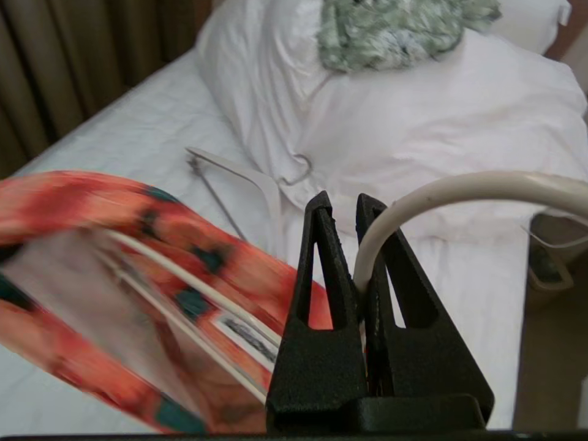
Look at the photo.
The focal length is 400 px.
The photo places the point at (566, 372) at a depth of 142cm.
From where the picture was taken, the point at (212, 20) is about 116cm away.
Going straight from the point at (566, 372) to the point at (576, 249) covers 47cm.
